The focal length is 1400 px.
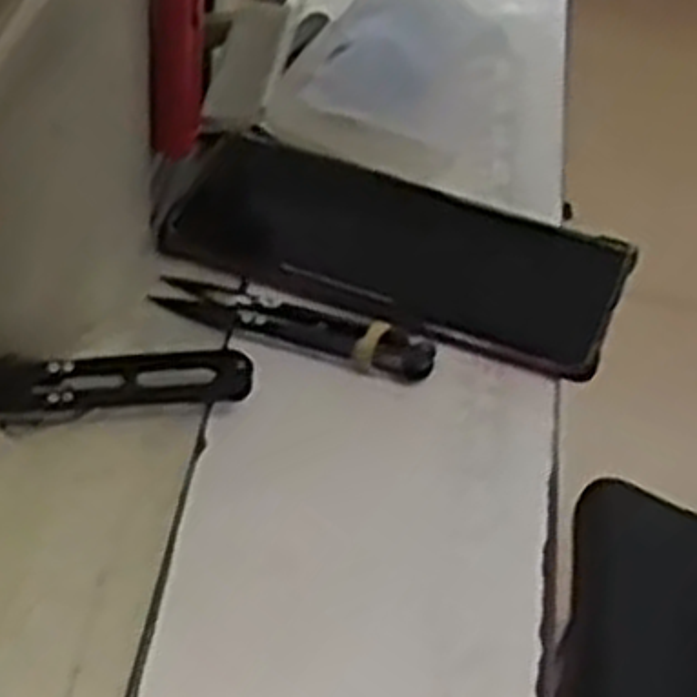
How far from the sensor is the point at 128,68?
43.7 cm

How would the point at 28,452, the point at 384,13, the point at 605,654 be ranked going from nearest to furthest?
the point at 28,452 → the point at 384,13 → the point at 605,654

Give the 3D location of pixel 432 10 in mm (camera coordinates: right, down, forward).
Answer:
(34, -139, 600)

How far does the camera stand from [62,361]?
1.522ft

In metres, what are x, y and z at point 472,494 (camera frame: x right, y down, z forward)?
(0.040, 0.048, 0.460)

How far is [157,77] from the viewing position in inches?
17.72

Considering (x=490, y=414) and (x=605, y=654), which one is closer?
(x=490, y=414)

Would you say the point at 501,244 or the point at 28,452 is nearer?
the point at 28,452

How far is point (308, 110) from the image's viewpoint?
56.4cm

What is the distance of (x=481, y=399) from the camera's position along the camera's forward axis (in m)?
0.489

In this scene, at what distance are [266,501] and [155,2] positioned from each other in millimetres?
157

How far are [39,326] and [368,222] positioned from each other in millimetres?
164

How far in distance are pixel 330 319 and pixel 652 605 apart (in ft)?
2.082

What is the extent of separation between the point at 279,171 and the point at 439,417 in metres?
0.145

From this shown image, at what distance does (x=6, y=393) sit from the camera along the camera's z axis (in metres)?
0.455

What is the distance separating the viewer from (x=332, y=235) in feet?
1.909

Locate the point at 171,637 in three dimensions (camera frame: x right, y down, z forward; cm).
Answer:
(-5.1, 8.4, 39.8)

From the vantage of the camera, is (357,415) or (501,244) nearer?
(357,415)

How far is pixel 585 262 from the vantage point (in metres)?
0.547

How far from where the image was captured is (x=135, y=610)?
1.335ft

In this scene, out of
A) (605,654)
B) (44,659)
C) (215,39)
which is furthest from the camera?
(605,654)

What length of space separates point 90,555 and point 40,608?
0.98 inches

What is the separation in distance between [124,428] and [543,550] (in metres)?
0.142
